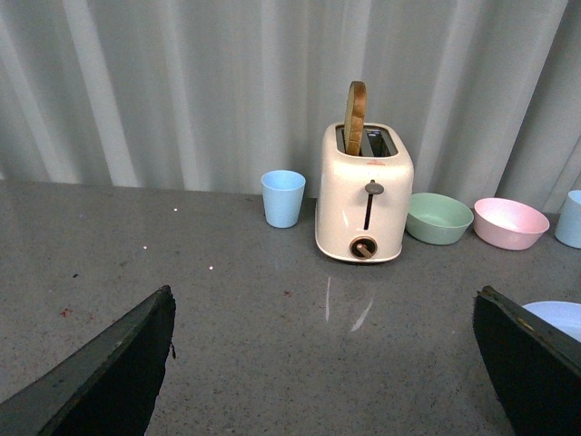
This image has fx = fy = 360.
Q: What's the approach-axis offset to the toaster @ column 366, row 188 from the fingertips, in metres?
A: approx. 0.351 metres
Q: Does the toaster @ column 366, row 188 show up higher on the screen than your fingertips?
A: yes
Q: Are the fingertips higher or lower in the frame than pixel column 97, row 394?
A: higher
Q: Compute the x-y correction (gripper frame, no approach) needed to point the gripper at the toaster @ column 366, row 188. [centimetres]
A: 9.0 centimetres right and 12.6 centimetres down
